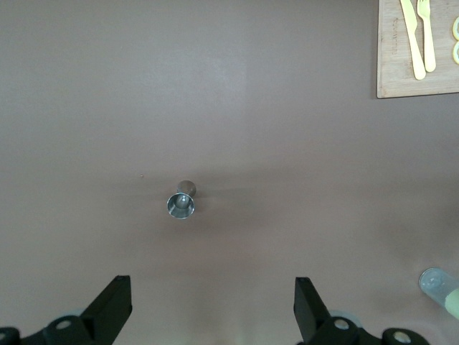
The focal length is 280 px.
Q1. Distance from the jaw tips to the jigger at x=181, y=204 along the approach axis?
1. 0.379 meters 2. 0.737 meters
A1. 1.

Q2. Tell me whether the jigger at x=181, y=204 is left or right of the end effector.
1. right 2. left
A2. 2.

